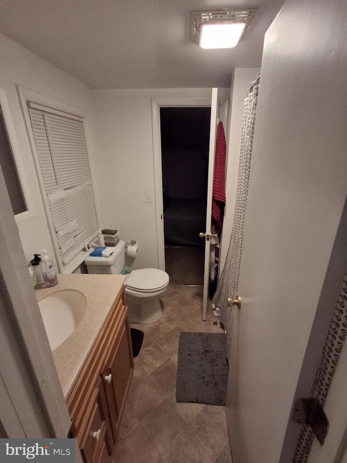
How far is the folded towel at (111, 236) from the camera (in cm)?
202.3
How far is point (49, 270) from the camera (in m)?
1.213
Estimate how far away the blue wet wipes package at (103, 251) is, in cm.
180.2
